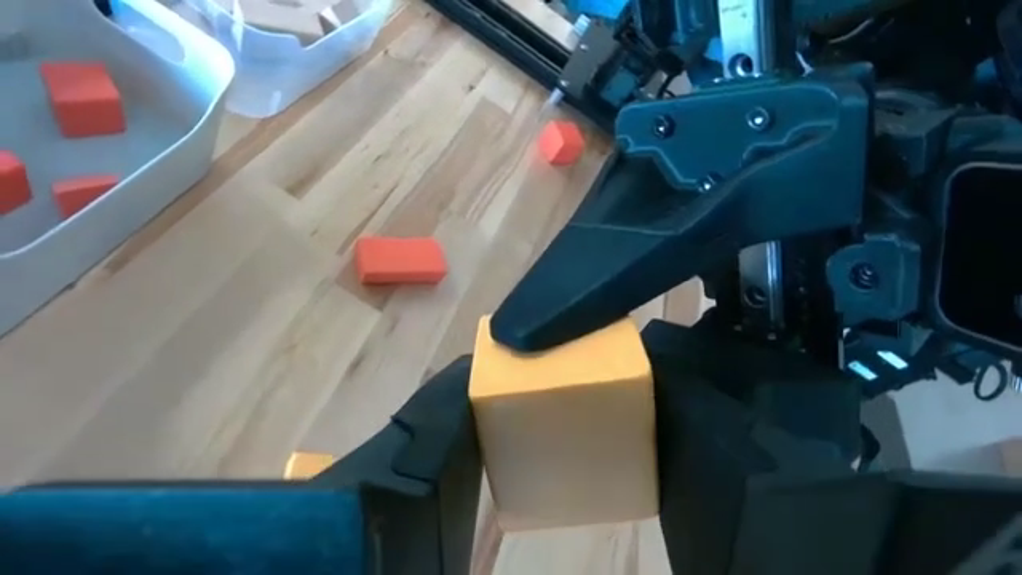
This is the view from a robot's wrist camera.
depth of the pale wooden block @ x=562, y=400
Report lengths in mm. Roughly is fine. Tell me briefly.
Along the camera's viewing axis, the pale wooden block @ x=562, y=400 is 84 millimetres out.
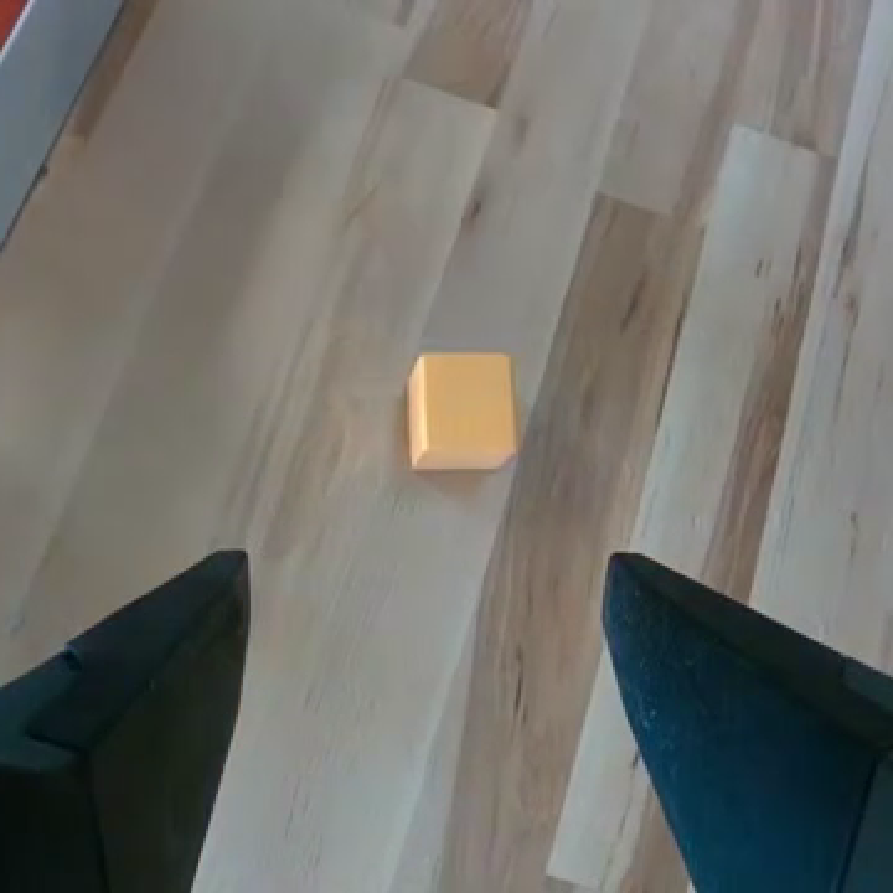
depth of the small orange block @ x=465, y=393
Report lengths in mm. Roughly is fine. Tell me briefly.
Along the camera's viewing axis, the small orange block @ x=465, y=393 is 241 millimetres out.
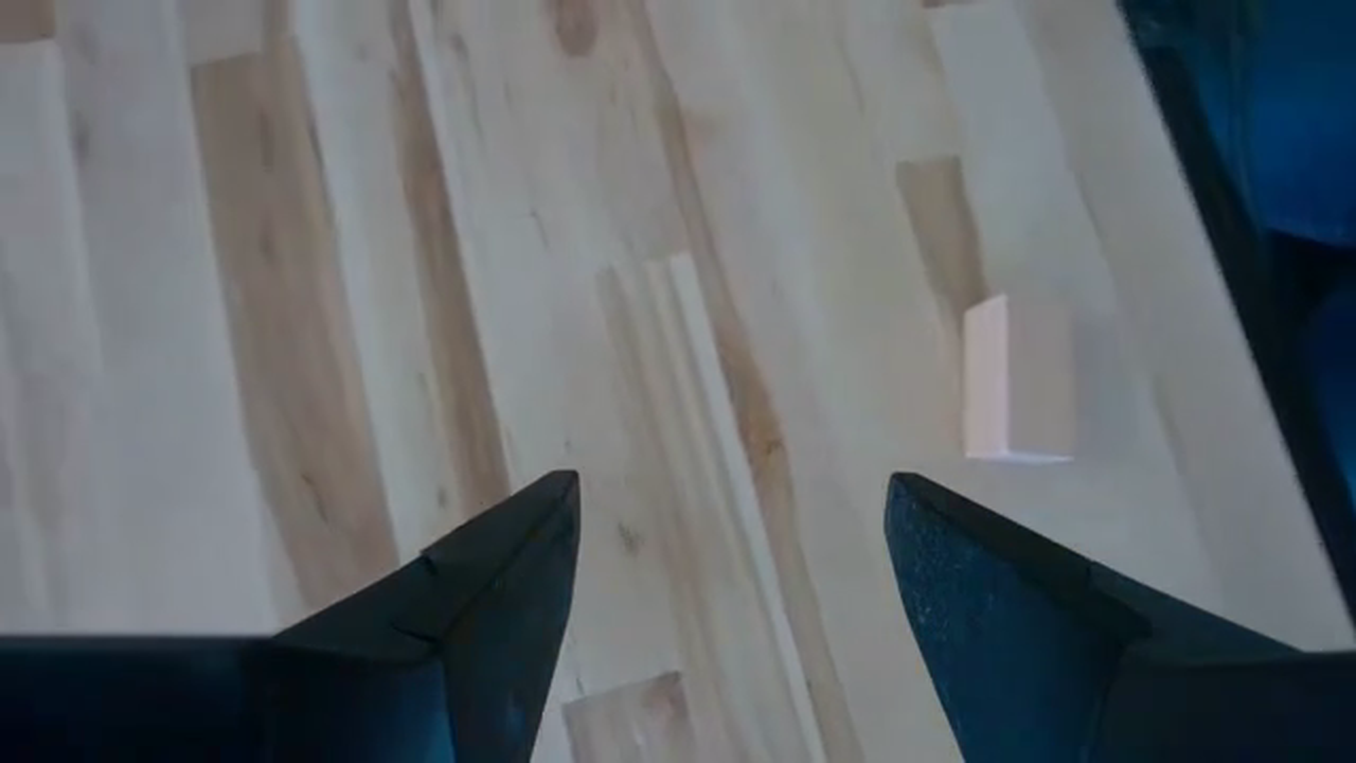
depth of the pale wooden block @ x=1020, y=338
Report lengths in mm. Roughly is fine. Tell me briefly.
Along the camera's viewing axis, the pale wooden block @ x=1020, y=338 is 248 millimetres out.
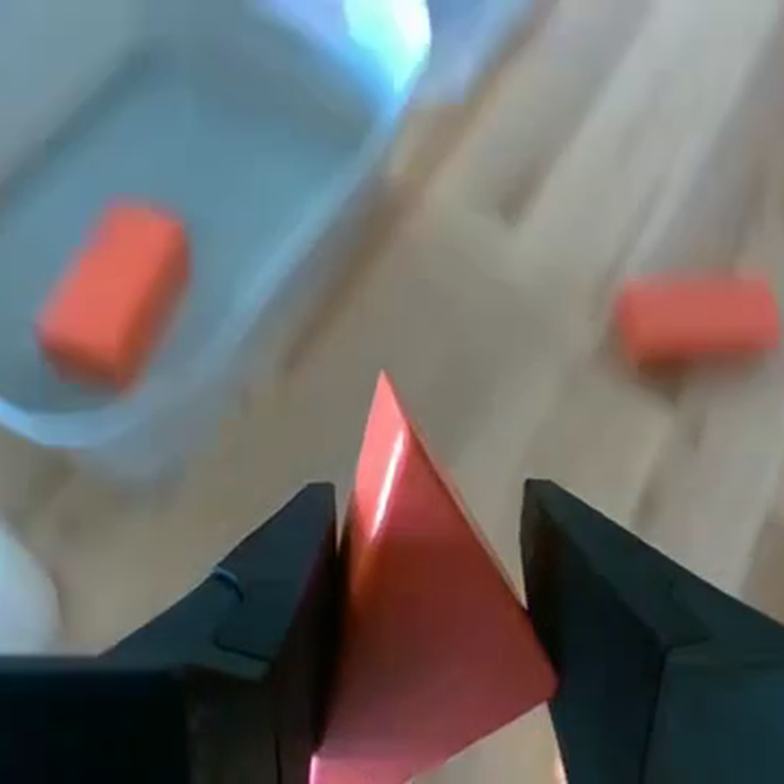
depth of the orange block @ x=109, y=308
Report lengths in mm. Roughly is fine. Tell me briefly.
Along the camera's viewing axis, the orange block @ x=109, y=308 is 237 millimetres out.
